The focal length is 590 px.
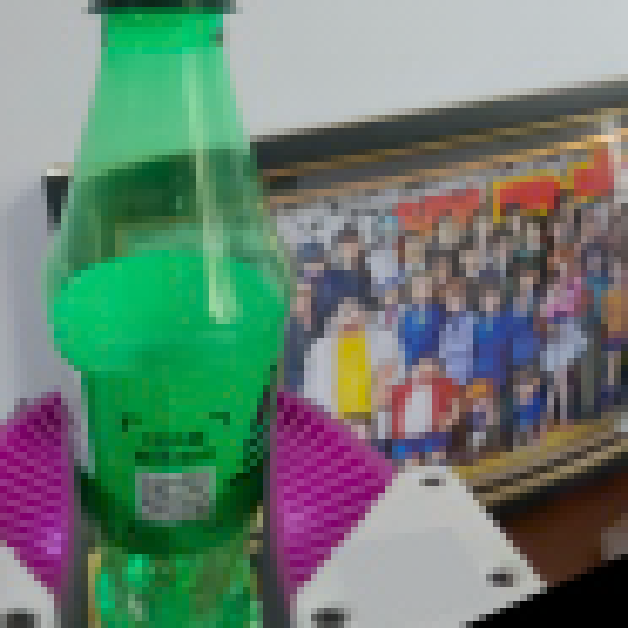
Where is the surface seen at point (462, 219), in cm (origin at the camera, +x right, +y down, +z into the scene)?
(11.3, -6.5, 43.3)

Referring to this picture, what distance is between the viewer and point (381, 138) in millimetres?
386

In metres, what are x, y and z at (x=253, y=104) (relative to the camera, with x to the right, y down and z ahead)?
(-0.044, -0.159, 0.431)

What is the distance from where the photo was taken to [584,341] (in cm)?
46.7

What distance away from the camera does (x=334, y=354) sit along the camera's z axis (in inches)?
17.42

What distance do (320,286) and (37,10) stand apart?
0.306 meters

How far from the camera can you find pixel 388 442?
0.465m

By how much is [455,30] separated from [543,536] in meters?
0.436

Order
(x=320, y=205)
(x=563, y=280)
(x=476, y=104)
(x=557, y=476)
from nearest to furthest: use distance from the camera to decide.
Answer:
(x=476, y=104), (x=320, y=205), (x=563, y=280), (x=557, y=476)

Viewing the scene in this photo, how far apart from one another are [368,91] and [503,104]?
0.113 m

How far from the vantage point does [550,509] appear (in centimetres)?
49.2

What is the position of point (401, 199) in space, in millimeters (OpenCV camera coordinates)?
(66, -81, 427)

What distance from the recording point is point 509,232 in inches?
17.27

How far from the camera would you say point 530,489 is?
0.482m

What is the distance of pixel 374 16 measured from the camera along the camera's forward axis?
16.56 inches

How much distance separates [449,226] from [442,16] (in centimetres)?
16.9

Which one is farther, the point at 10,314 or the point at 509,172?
the point at 10,314

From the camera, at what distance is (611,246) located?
452 mm

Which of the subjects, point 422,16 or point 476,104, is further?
point 422,16

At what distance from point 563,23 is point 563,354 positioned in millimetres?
281

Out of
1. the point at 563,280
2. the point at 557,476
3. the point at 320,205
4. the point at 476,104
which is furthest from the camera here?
the point at 557,476

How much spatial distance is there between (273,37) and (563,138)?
0.798 feet

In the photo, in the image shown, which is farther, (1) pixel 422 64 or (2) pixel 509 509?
(2) pixel 509 509
